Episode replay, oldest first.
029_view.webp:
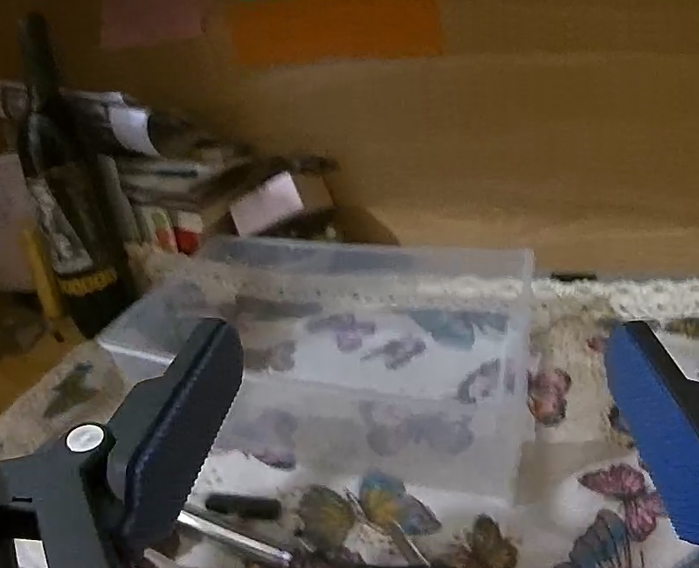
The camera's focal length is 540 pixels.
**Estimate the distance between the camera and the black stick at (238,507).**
About 28.8 cm.

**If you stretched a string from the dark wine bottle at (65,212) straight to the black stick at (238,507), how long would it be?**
About 27.9 cm.

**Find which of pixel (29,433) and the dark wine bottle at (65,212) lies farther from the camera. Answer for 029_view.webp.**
The dark wine bottle at (65,212).

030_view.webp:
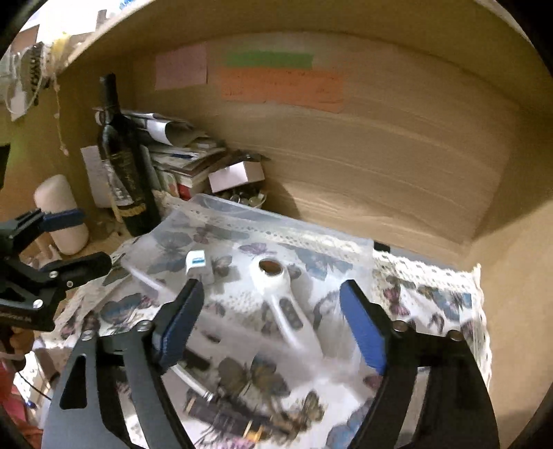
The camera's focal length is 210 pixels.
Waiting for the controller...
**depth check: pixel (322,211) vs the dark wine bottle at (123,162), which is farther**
Pixel (322,211).

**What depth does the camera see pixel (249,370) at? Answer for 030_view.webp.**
About 18.7 cm.

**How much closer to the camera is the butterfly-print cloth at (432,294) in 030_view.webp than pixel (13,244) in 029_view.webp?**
24.2 cm.

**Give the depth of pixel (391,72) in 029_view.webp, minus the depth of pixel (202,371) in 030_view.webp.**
26.9 cm.

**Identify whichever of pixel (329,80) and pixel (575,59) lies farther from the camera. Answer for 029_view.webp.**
Pixel (329,80).

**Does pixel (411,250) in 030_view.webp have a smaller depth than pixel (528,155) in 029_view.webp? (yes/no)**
Yes.

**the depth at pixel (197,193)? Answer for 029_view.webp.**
About 45.6 cm.

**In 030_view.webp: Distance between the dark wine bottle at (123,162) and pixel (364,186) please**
About 38.7 cm.

